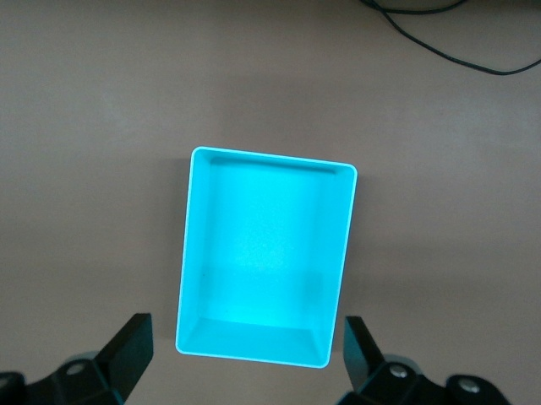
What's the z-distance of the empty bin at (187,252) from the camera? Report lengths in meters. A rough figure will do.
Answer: Around 0.50 meters.
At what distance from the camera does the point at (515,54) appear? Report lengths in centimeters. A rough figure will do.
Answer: It's roughly 56 centimeters from the lens.
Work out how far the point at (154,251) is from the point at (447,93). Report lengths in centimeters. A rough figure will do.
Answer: Somewhere around 59 centimeters.
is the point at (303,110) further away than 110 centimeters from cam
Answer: No.
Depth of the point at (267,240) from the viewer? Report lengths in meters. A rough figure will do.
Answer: 0.59 meters.
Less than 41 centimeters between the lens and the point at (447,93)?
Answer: No.
